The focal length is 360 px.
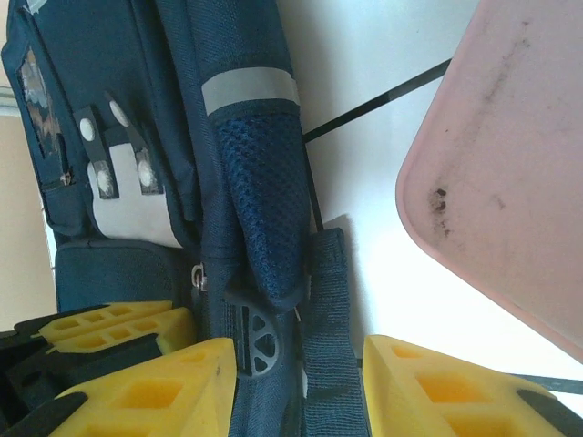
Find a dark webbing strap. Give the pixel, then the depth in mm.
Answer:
(330, 309), 148 mm

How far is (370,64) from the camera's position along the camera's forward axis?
13.4cm

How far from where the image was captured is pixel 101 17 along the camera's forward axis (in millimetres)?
192

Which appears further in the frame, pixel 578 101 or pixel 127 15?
pixel 127 15

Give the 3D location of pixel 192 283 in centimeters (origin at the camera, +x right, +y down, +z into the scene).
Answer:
(-5.0, 3.1, 18.4)

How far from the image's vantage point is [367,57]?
0.440ft

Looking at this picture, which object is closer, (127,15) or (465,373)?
(465,373)

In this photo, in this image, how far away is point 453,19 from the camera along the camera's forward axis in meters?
0.111

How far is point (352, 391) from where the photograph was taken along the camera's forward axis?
0.149 metres

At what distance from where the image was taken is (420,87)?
0.398ft

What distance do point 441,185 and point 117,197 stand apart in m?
0.195

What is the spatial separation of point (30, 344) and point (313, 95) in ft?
0.508

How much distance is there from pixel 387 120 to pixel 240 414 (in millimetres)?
134

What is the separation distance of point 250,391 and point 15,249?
66.2 cm

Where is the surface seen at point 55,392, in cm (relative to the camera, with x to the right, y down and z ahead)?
(-8.1, 5.9, 12.2)

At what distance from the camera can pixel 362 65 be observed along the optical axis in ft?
0.447

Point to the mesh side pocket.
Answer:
[263, 200]

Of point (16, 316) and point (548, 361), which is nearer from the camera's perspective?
point (548, 361)

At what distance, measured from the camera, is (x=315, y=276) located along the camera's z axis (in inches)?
5.86
